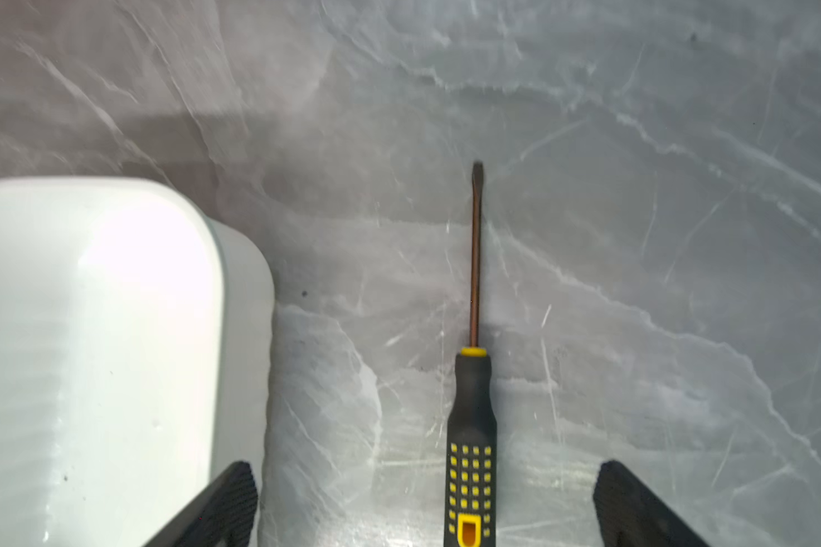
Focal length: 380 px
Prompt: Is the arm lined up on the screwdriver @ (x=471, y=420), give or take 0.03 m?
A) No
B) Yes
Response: A

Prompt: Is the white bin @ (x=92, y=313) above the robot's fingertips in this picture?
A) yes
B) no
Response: A

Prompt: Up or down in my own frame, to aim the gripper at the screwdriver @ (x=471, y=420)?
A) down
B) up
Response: A

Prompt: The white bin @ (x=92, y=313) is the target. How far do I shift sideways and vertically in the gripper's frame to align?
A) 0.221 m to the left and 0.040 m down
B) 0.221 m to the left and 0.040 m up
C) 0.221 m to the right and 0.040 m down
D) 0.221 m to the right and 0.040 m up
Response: A

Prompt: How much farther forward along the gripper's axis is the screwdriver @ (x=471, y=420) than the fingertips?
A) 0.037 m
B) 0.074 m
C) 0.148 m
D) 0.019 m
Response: B

